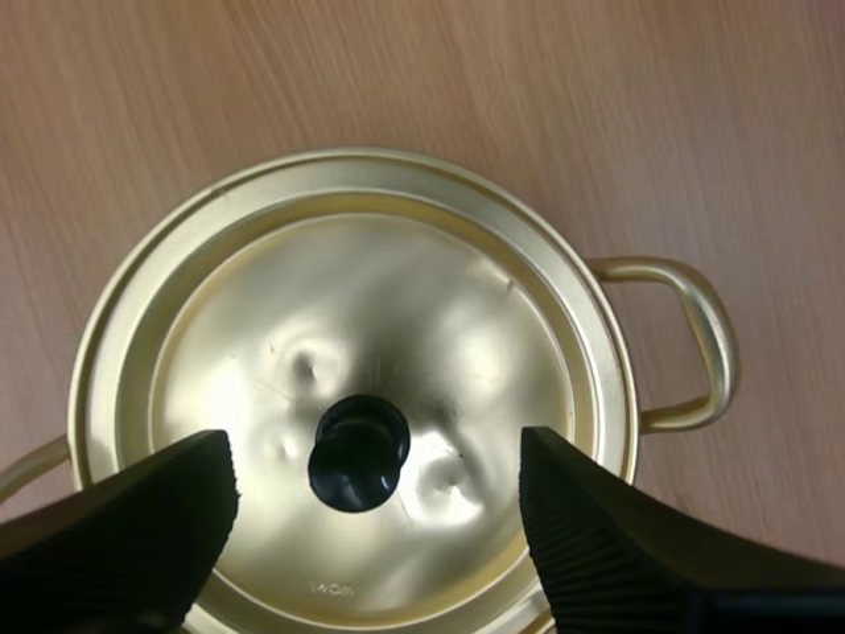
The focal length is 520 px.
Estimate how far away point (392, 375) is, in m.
0.16
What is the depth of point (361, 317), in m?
0.17
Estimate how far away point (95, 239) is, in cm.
22.5
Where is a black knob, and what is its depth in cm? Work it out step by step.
Position in the image: (359, 452)
Endpoints: (314, 439), (401, 468)
Span in pixels = √((401 − 314)² + (468 − 439)²) = 92 px
Actual span ≈ 2.4 cm
Distance = focal length × actual span / span in pixels = 520 × 2.4 / 92 = 13.6 cm
